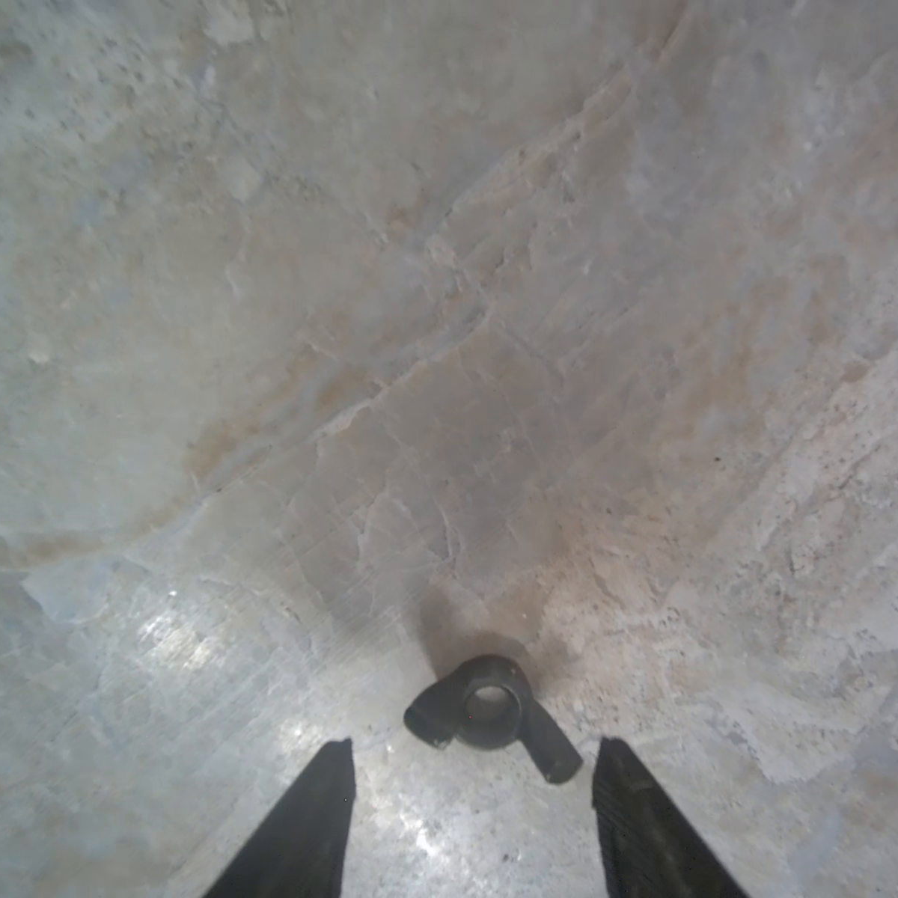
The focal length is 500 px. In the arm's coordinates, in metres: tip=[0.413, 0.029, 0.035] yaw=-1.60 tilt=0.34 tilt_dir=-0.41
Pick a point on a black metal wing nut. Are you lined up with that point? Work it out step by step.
Black metal wing nut: at (489, 708)
Going straight down, the gripper lands at: (459, 697)
Gap right in the image ≈ 0.007 m
Gap up in the image ≈ -0.005 m
Image right, in the arm's axes = (cos(yaw), sin(yaw)) = (cos(-1.60), sin(-1.60)) = (-0.029, -1.000)
Image up, in the arm's axes = (-sin(yaw), cos(yaw)) = (1.000, -0.029)
Move = gap right · image right + gap up · image up = 0.007 · (-0.029, -1.000) + (-0.005) · (1.000, -0.029) = (-0.005, -0.007) m
New position = tip + move = (0.413, 0.029) + (-0.005, -0.007) = (0.408, 0.022) m
Length of the move = √((-0.005)² + (-0.007)²) = 0.009 m
Lined up (within 0.02 m)? 0.009 < 0.02, so yes
